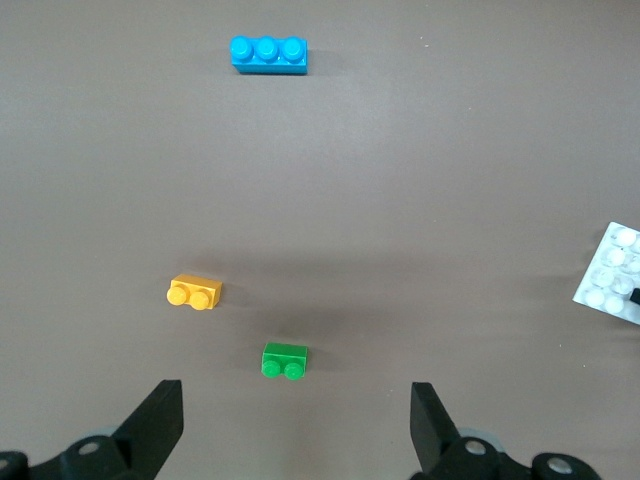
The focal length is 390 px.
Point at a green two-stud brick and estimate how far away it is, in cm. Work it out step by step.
Location: (285, 359)
Edge pixels: (262, 359), (305, 364)
Span in the image = √((305 − 262)² + (364 − 359)²) = 43 px
True span ≈ 6.3 cm
Depth = focal length × true span ÷ span in the image = 390 × 6.3 ÷ 43 = 57.1 cm
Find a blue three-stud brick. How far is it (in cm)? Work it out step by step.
Location: (267, 54)
Edge pixels: (231, 54), (306, 54)
Span in the image = 306 − 231 = 75 px
True span ≈ 9.1 cm
Depth = focal length × true span ÷ span in the image = 390 × 9.1 ÷ 75 = 47.3 cm
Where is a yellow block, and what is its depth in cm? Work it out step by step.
Location: (198, 292)
Edge pixels: (170, 287), (219, 297)
Span in the image = √((219 − 170)² + (297 − 287)²) = 50 px
True span ≈ 6.7 cm
Depth = focal length × true span ÷ span in the image = 390 × 6.7 ÷ 50 = 52.3 cm
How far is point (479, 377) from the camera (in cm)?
60.1
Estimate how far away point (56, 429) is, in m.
0.620
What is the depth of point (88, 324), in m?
0.587
